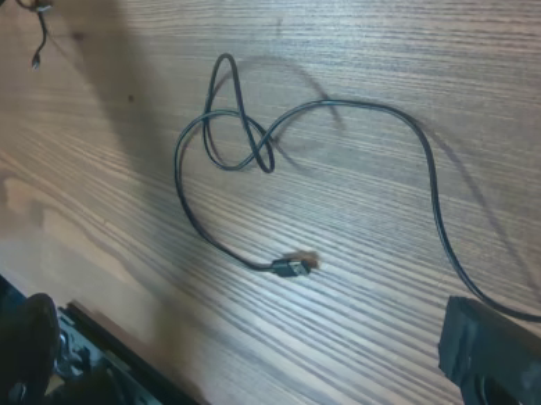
Question: From the fingertips, how far forward (along the gripper axis) is the plug at (x=286, y=266)?
Answer: Approximately 19.4 centimeters.

Question: For the plug at (x=286, y=266), what's the left/right correction for the gripper?
Answer: Right by 2.1 centimeters.

